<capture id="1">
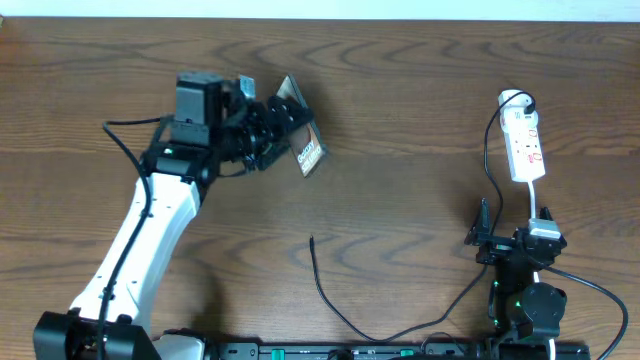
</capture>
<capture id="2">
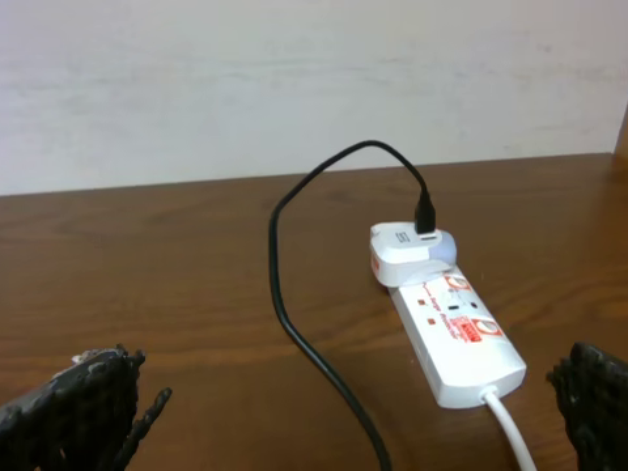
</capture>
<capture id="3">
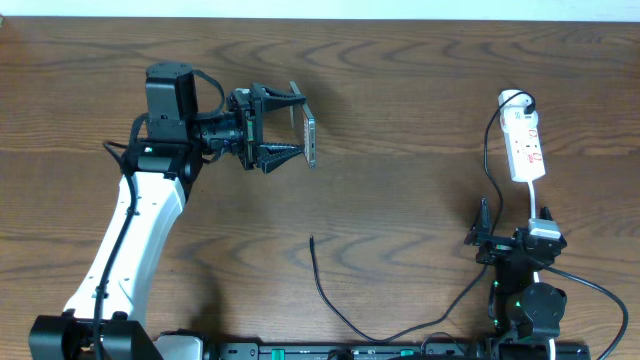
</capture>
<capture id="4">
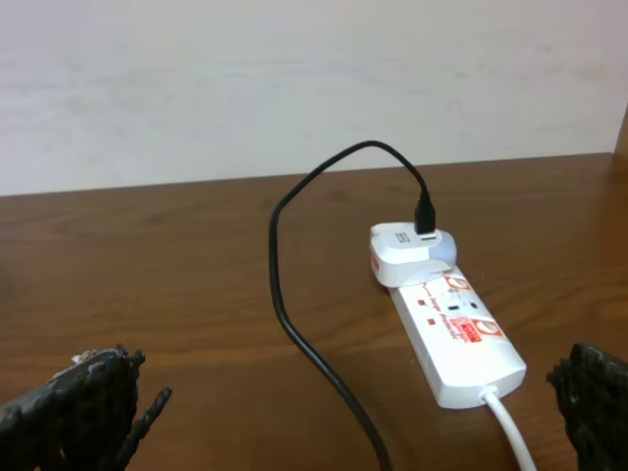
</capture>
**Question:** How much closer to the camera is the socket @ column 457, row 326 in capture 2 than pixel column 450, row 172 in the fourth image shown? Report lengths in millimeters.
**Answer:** 308 millimetres

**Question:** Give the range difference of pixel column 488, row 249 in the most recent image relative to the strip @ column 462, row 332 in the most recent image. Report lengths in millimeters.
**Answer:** approx. 138 millimetres

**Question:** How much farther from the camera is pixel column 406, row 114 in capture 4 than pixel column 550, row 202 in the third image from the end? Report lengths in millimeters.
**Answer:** 80 millimetres

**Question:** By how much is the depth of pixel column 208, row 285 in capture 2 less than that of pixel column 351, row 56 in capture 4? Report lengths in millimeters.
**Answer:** 149 millimetres

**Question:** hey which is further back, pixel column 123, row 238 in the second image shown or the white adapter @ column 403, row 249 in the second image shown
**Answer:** pixel column 123, row 238 in the second image shown

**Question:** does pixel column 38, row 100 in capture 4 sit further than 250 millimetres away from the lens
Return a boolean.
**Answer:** true

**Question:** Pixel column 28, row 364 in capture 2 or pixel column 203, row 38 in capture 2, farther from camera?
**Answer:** pixel column 203, row 38 in capture 2

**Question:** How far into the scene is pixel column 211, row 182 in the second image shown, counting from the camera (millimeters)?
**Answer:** approx. 606 millimetres

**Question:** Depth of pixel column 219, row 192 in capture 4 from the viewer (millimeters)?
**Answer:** approx. 576 millimetres

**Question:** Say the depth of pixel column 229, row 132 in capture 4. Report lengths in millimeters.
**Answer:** approx. 583 millimetres

